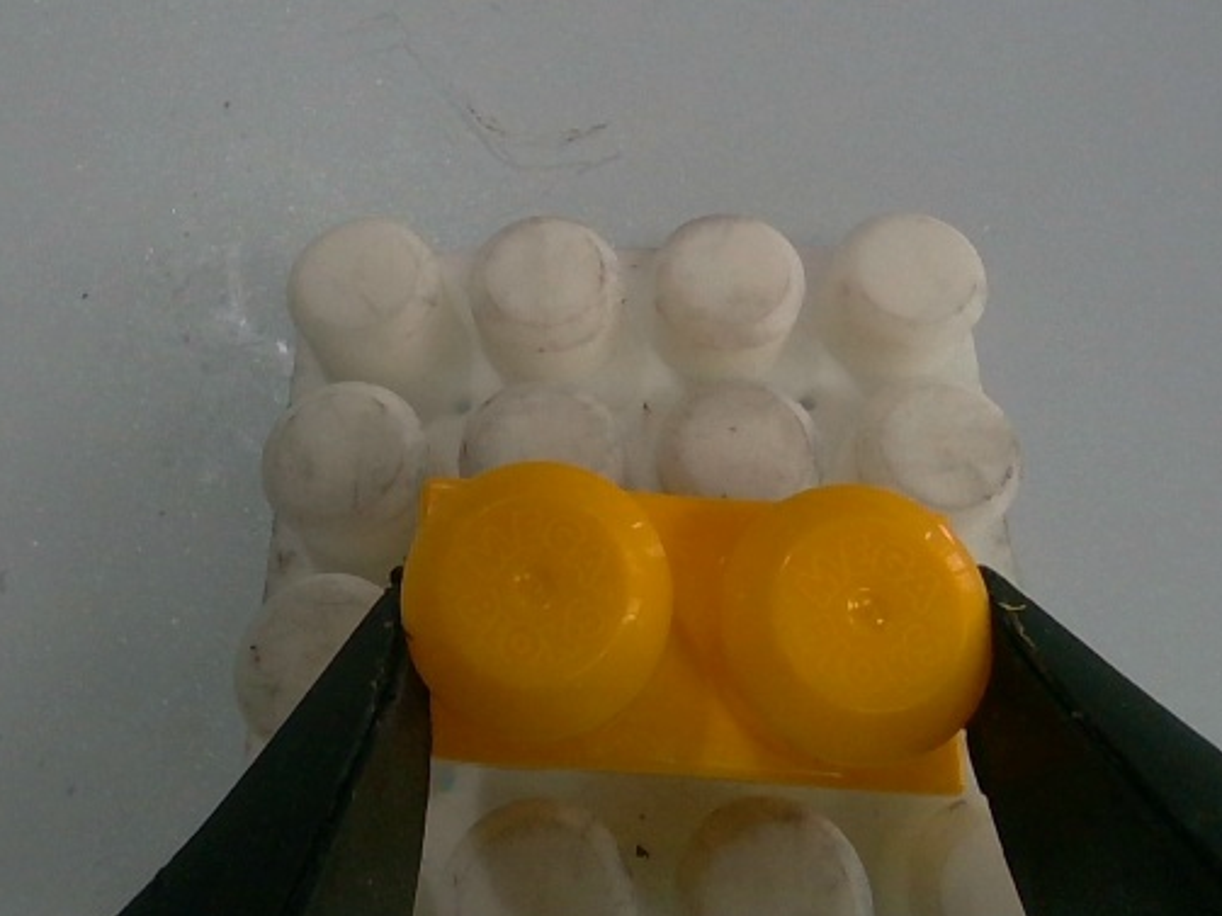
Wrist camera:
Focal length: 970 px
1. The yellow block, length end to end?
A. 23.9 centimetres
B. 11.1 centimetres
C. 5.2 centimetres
C. 5.2 centimetres
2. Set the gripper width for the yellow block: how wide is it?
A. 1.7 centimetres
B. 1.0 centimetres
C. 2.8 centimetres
C. 2.8 centimetres
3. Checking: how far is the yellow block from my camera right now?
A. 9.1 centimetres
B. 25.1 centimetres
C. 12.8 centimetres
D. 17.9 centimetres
A. 9.1 centimetres
